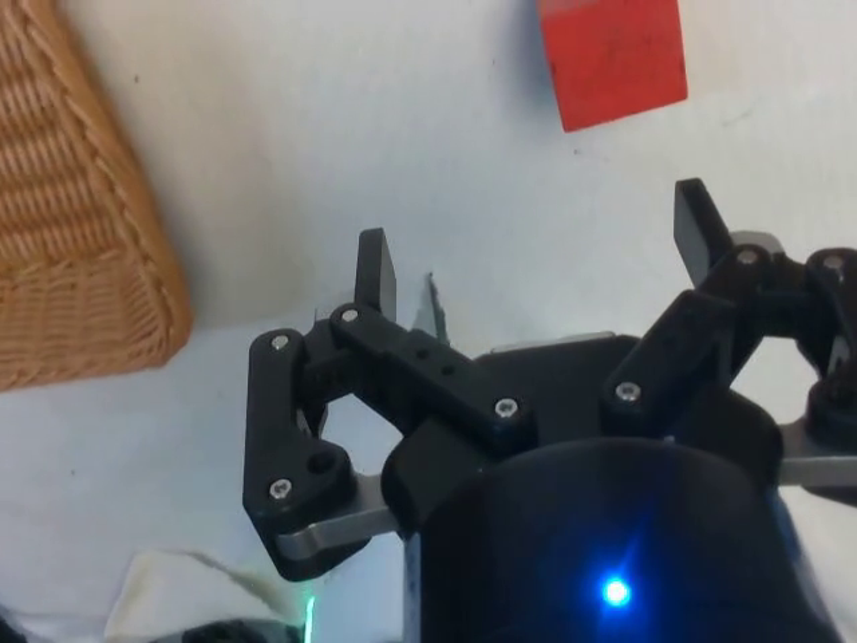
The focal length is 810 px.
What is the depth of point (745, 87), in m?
0.369
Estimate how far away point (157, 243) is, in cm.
35.0
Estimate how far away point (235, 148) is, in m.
0.391
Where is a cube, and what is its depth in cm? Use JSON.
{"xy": [615, 56], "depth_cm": 30.9}
